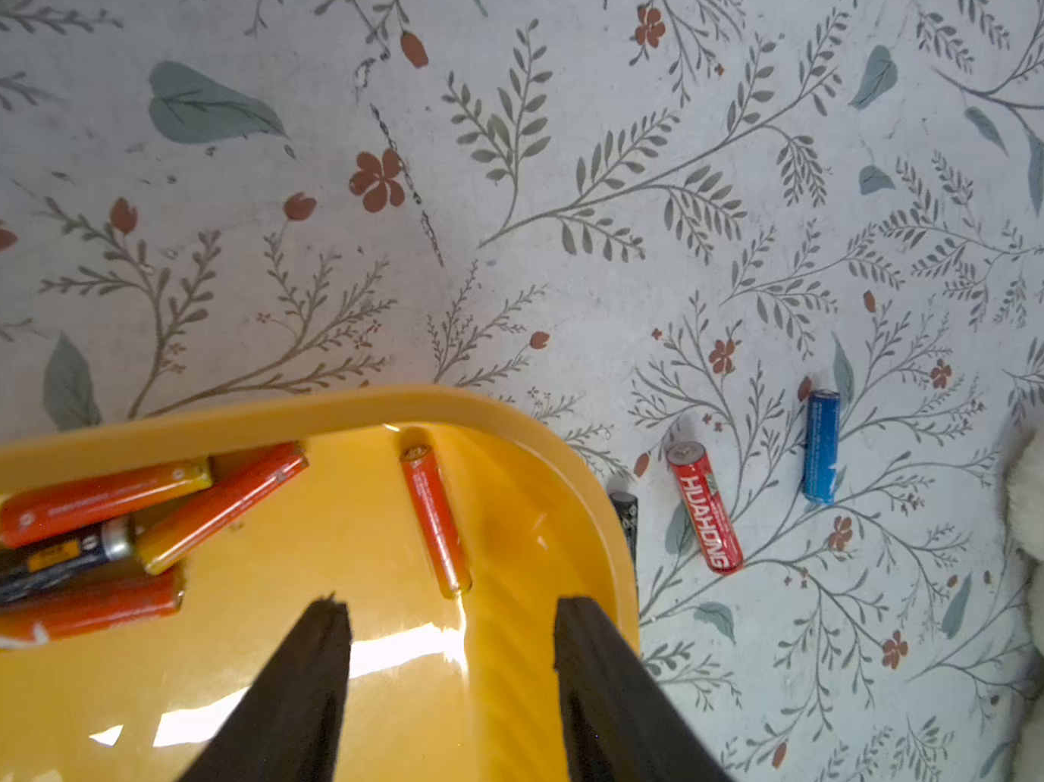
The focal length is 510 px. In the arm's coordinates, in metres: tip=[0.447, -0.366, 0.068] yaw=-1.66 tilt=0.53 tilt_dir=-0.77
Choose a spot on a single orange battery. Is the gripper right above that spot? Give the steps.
Single orange battery: pixel (435, 517)
Where the gripper would land: (394, 502)
Gap right in the image ~ 0.011 m
Gap up in the image ~ -0.004 m
Image right, in the arm's axes = (cos(yaw), sin(yaw)) = (cos(-1.66), sin(-1.66)) = (-0.089, -0.996)
Image up, in the arm's axes = (-sin(yaw), cos(yaw)) = (0.996, -0.089)
Move = gap right * image right + gap up * image up = 0.011 * (-0.089, -0.996) + (-0.004) * (0.996, -0.089) = (-0.005, -0.011) m
Goal = tip + move = (0.447, -0.366) + (-0.005, -0.011) = (0.442, -0.377) m
Length of the move = sqrt((-0.005)**2 + (-0.011)**2) = 0.012 m
Lined up (within 0.02 m)? 0.012 < 0.02, so yes
